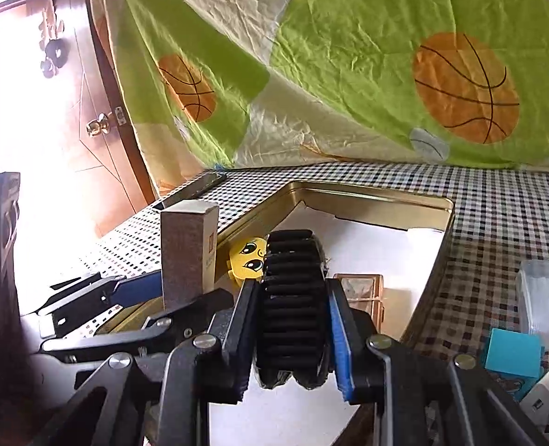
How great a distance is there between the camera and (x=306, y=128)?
481mm

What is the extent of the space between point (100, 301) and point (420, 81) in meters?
0.43

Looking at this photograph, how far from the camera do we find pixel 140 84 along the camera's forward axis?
1.938 feet

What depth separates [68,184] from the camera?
112.1cm

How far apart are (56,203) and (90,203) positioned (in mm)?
253

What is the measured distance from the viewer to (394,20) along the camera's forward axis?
285 mm

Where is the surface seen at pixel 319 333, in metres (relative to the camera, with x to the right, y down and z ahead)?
(0.016, 0.041, 0.099)

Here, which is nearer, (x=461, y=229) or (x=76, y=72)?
(x=461, y=229)

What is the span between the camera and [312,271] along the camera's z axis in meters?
0.12

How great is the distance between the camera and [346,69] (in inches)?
14.47

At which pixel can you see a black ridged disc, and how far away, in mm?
[293, 301], 106 mm

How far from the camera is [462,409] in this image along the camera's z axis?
0.05 metres

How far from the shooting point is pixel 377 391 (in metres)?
0.06

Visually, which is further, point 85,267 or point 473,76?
point 85,267

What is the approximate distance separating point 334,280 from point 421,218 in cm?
19.0

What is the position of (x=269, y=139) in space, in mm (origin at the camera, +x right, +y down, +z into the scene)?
(-11, -158, 525)

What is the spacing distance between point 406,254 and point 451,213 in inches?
2.41

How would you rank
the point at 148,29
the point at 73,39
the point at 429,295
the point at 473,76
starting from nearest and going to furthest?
the point at 429,295, the point at 473,76, the point at 148,29, the point at 73,39
